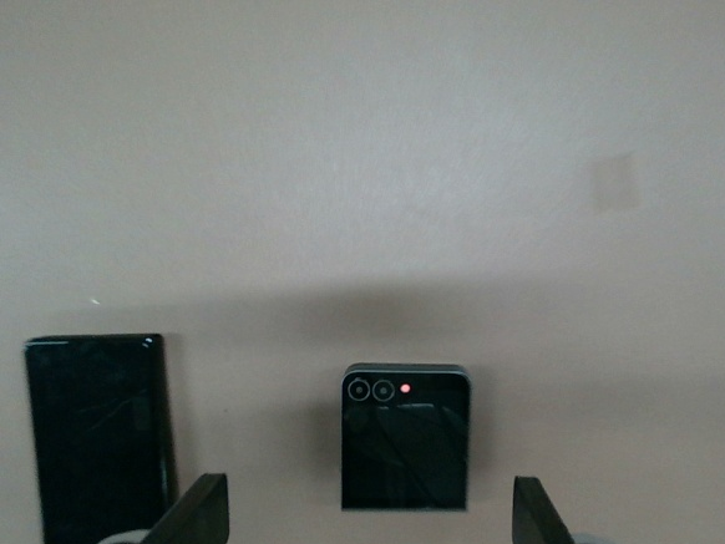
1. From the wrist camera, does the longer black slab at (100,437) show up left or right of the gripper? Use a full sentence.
To line up with the longer black slab at (100,437), the gripper must shift left.
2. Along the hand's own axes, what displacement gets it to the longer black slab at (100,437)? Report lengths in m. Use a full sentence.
Move the gripper 0.159 m left, 0.022 m down and 0.102 m forward.
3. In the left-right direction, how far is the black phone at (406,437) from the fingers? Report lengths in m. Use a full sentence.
Lining my fingers up with the black phone at (406,437) takes a sideways move of 0.012 m right.
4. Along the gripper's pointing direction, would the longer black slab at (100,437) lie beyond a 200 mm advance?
nope
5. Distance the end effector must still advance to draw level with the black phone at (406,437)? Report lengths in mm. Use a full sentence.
Moving straight along its axis, the tool tip reaches the level of the black phone at (406,437) after 103 mm.
